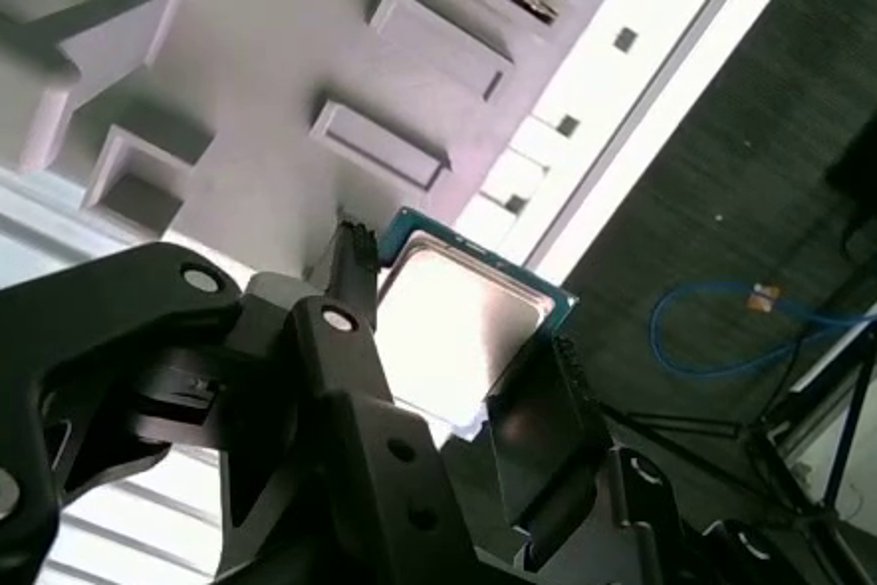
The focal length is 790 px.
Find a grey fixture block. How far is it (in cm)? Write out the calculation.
Pixel: (403, 20)
Opposite edges: (380, 6), (501, 82)
Size in pixels = sqrt((501 - 380)^2 + (82 - 6)^2) = 143 px
Actual size: about 5.5 cm
Depth = focal length * actual size / size in pixels = 790 * 5.5 / 143 = 30.4 cm
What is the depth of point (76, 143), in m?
0.330
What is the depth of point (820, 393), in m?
1.259
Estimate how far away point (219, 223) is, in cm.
34.7
